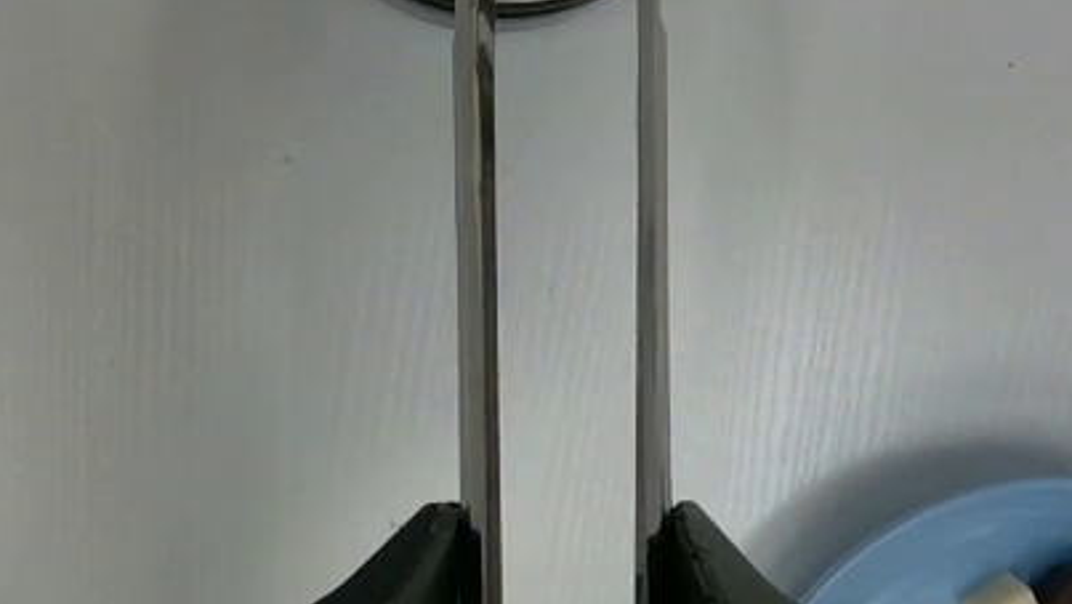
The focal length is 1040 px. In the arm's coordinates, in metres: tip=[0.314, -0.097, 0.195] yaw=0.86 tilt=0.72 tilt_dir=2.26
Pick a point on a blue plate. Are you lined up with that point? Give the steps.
Blue plate: pixel (897, 592)
Spot straight below the gripper: (481, 364)
Gap right in the image ~ 0.140 m
Gap up in the image ~ -0.081 m
Image right, in the arm's axes = (cos(yaw), sin(yaw)) = (cos(0.86), sin(0.86)) = (0.652, 0.758)
Image up, in the arm's axes = (-sin(yaw), cos(yaw)) = (-0.758, 0.652)
Move = gap right * image right + gap up * image up = 0.140 * (0.652, 0.758) + (-0.081) * (-0.758, 0.652) = (0.153, 0.053) m
Target = tip + move = (0.314, -0.097) + (0.153, 0.053) = (0.467, -0.044) m
Distance to move = sqrt(0.153**2 + 0.053**2) = 0.162 m
Lined up (within 0.02 m)? 0.162 >= 0.02, so no
